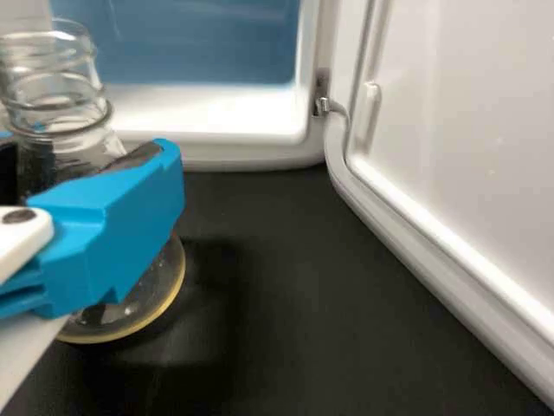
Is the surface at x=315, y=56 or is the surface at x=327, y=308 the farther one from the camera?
The surface at x=315, y=56 lies farther out.
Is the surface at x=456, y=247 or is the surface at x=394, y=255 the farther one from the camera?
The surface at x=394, y=255 lies farther out.
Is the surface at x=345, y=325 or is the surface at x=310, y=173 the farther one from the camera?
The surface at x=310, y=173 lies farther out.
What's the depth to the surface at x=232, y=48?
Close to 395mm.
